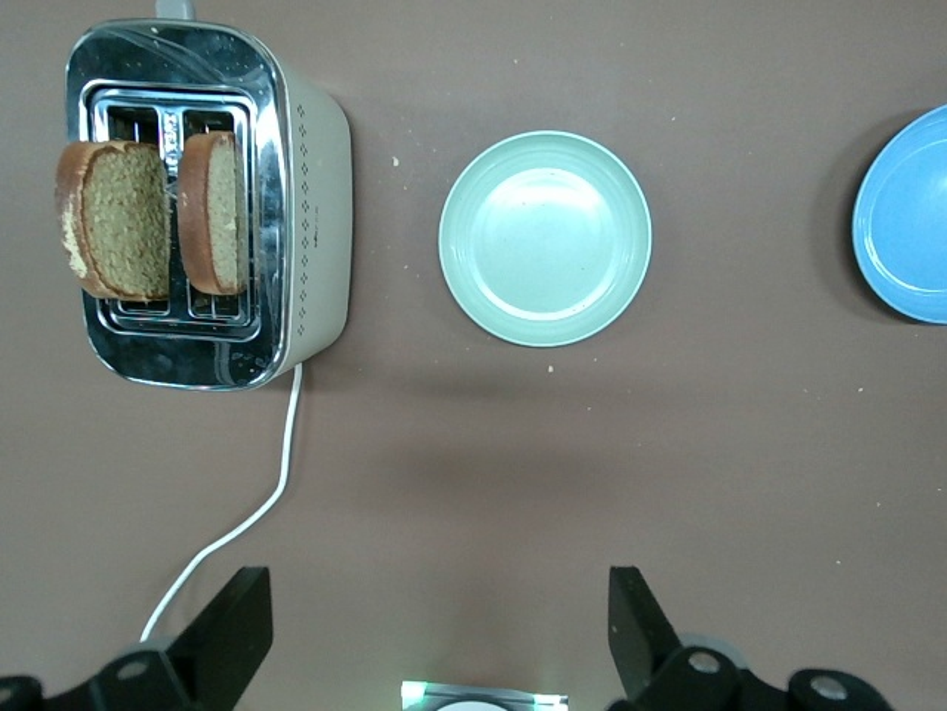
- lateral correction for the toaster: left
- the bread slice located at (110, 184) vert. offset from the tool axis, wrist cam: 158 mm up
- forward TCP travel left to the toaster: 226 mm
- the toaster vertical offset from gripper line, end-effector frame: 225 mm up
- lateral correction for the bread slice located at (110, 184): left
